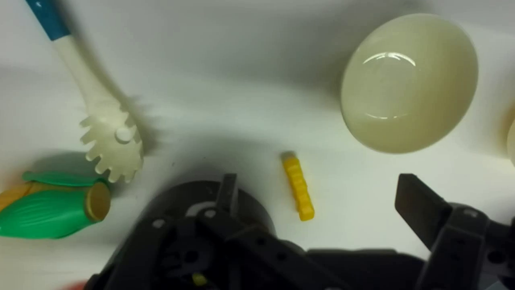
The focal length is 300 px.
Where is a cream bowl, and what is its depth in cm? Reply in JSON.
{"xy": [410, 84], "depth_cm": 19.8}
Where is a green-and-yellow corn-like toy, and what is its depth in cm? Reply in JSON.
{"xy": [48, 213], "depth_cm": 18.1}
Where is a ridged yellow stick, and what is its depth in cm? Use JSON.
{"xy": [299, 188], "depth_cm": 22.4}
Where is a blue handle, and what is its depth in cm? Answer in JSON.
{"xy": [48, 19], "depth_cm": 17.0}
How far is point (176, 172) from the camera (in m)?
0.224
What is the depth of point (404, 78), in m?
0.197
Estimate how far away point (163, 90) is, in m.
0.200
